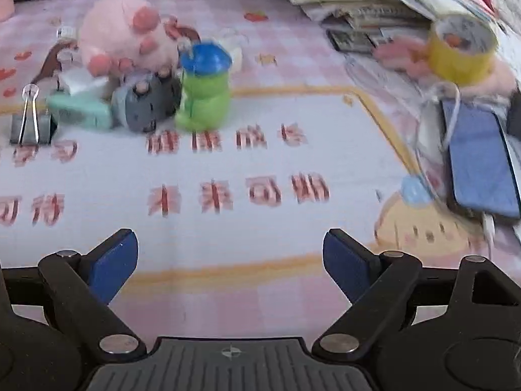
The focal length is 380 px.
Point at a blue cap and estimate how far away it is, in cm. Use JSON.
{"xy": [206, 60], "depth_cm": 28.3}
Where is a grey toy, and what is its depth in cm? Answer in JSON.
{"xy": [145, 108], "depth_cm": 30.4}
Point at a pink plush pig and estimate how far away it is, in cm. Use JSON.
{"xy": [126, 32], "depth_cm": 30.6}
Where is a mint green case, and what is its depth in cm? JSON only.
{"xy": [81, 111], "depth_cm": 30.7}
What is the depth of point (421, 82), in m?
0.392
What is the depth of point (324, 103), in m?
0.370
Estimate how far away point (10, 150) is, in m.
0.293
